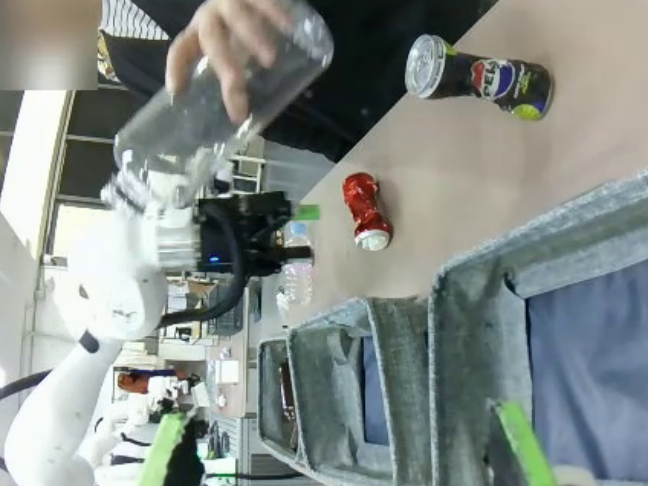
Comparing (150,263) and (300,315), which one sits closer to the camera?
(150,263)

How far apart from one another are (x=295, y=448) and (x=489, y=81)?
75.4 cm

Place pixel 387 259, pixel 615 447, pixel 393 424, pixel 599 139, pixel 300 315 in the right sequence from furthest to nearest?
pixel 300 315 > pixel 387 259 > pixel 393 424 > pixel 599 139 > pixel 615 447

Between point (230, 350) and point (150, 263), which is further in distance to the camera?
point (230, 350)

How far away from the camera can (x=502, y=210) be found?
53.7 cm

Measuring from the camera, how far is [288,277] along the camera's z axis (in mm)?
1281

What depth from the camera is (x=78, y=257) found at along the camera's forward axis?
2.258ft

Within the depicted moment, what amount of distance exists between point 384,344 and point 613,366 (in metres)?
0.239

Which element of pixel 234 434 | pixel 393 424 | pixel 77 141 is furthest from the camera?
pixel 77 141

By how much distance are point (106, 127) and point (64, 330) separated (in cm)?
219.7

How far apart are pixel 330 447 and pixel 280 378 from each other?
323 mm

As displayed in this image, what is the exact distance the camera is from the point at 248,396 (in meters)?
2.288

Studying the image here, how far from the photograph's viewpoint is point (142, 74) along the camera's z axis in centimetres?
82.0

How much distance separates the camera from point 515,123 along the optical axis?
0.521 m

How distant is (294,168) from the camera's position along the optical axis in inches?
176.21

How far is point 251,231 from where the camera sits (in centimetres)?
71.1

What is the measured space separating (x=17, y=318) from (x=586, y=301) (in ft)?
17.562

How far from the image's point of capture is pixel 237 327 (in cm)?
255.5

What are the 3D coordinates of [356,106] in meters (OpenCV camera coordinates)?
(0.053, -0.223, 0.877)

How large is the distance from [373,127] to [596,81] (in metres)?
0.522

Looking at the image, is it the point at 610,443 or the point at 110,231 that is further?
the point at 110,231

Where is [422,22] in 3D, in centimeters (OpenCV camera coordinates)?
(14.9, -33.7, 78.3)

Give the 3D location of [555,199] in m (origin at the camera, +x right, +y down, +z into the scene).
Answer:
(0.205, -0.040, 0.458)
